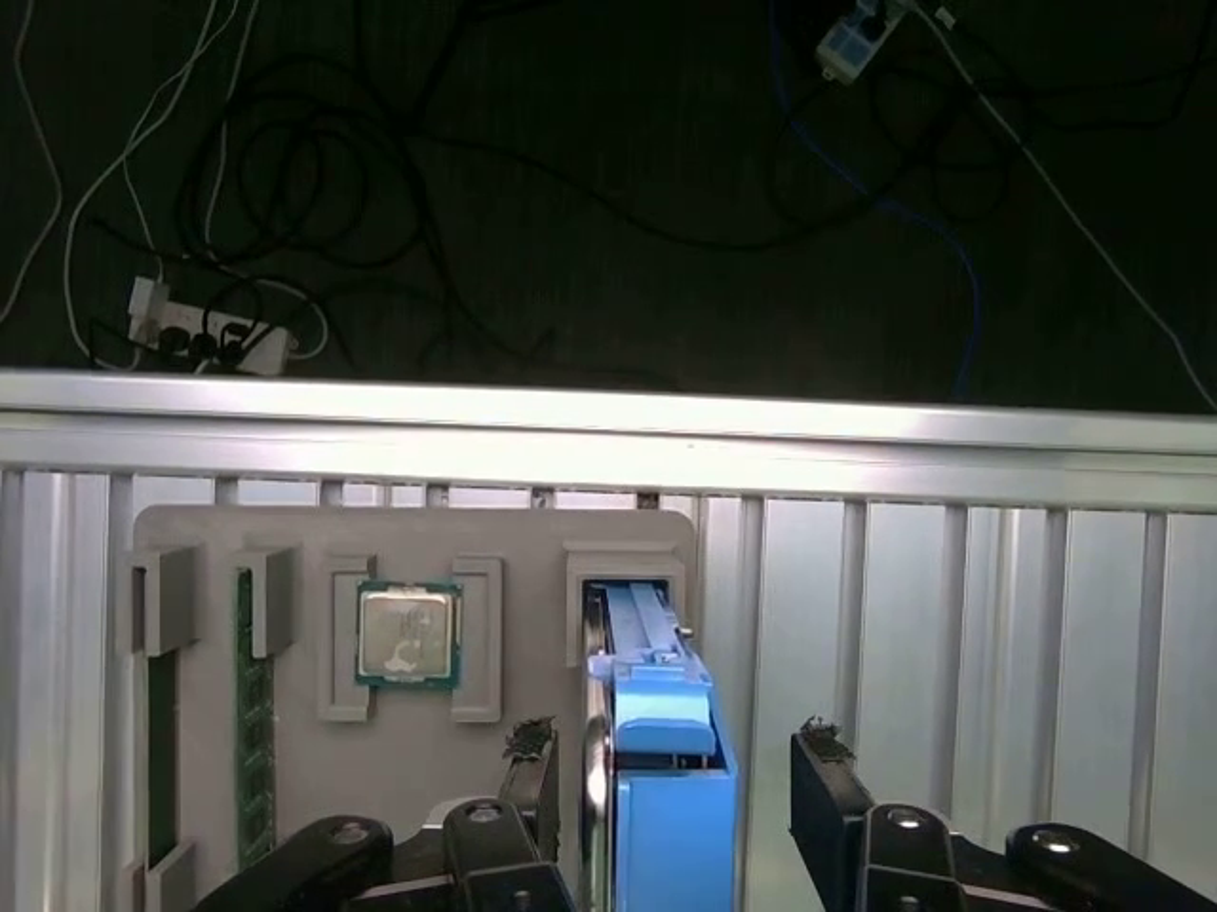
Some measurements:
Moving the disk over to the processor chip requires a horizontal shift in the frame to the left.
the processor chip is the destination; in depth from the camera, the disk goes farther
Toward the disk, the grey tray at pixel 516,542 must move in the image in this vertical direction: down.
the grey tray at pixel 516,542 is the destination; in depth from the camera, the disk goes farther
